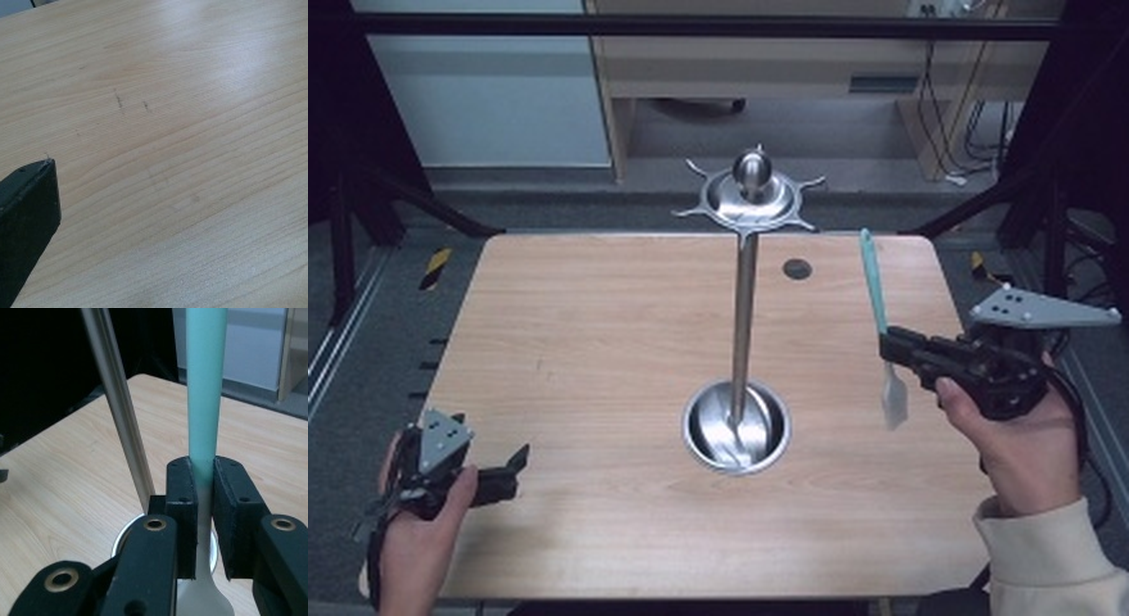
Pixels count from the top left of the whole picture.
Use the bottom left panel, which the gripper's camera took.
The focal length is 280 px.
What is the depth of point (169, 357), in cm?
166.8
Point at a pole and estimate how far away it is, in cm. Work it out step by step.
Position in the image: (118, 404)
Edge pixels: (110, 411), (132, 405)
Apparent size = sqrt((132 - 110)**2 + (411 - 405)**2) = 23 px
Real size ~ 1.9 cm
Distance = focal length * real size / apparent size = 280 * 1.9 / 23 = 23.1 cm
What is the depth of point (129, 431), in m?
0.242
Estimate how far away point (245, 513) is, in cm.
7.6
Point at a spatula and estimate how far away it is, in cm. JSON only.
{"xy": [204, 404], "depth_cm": 8.6}
